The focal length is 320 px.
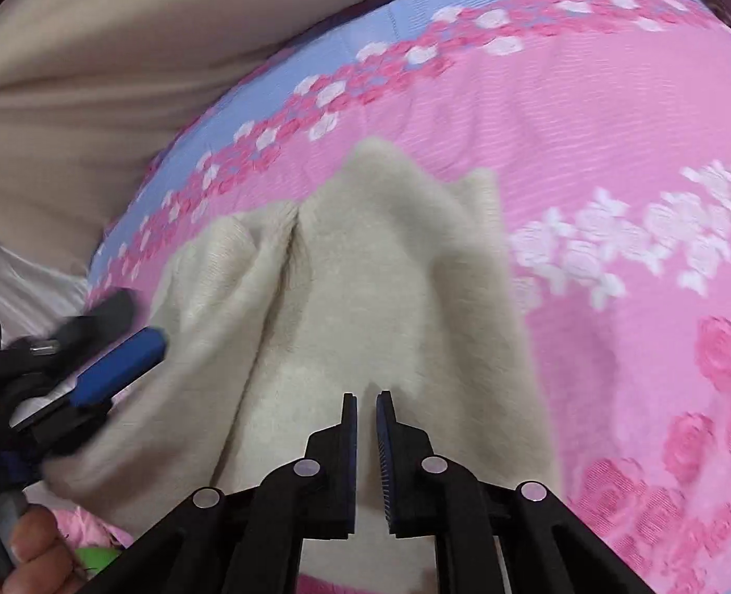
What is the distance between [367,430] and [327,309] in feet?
0.236

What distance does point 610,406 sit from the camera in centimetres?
11.1

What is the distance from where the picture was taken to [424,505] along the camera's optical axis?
6.4 cm

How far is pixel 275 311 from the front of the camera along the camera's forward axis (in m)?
0.200

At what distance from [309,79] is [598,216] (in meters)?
0.351

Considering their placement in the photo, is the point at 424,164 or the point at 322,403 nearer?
the point at 322,403

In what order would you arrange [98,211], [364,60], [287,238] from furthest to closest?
1. [98,211]
2. [364,60]
3. [287,238]

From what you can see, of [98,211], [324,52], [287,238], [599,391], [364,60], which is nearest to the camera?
[599,391]

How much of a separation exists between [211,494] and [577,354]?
0.157m

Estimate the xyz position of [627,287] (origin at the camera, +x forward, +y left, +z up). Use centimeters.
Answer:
(12.2, -13.3, 0.8)

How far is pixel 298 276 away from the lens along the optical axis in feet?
0.651

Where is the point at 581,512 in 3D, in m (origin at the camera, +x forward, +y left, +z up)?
(0.099, -0.104, -0.099)

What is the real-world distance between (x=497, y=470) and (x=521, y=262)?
10.4 cm

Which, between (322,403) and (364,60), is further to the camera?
(364,60)

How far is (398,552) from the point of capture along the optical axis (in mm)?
125

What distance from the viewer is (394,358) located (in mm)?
158

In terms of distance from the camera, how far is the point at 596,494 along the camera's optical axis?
9.9cm

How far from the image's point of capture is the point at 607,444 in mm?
106

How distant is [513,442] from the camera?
0.366 ft

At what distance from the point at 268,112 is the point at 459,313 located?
362mm

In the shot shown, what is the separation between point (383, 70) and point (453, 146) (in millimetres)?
146

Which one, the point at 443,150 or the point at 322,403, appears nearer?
the point at 322,403

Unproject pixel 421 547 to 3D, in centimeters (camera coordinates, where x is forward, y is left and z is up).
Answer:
(12.1, -2.9, -12.3)
